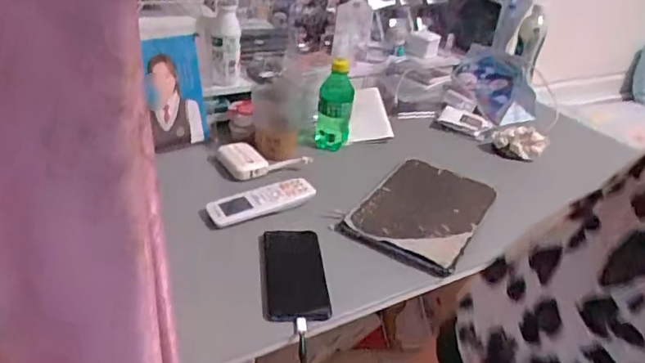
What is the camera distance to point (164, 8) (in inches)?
37.47

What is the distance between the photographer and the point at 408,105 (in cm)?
113.7

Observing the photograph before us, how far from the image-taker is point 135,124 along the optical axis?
1.233 feet

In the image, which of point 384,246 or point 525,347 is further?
point 384,246

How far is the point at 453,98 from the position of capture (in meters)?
1.180

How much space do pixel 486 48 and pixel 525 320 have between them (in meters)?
1.131

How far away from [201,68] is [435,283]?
54.2 centimetres

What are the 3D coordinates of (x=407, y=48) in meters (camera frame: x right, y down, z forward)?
(0.191, -0.300, 1.219)

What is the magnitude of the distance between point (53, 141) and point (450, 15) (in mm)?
1212

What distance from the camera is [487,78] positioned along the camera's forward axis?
1.210 m

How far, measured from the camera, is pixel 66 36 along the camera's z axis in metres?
0.317

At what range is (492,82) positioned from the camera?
119.7cm

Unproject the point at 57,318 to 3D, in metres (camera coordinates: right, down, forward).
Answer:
(-0.196, 0.101, 0.400)

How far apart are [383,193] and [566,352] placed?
0.663m

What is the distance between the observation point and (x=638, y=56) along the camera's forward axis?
202.0cm

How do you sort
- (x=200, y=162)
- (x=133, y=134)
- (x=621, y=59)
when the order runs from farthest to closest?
(x=621, y=59) → (x=200, y=162) → (x=133, y=134)

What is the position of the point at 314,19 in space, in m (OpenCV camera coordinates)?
(-0.017, -0.358, 1.191)

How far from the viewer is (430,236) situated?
764 millimetres

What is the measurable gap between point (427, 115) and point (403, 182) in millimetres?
287

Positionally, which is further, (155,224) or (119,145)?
(155,224)

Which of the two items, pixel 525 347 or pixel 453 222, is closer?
pixel 525 347

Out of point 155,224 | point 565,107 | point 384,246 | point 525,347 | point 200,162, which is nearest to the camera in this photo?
point 525,347

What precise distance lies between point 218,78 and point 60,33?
2.205ft
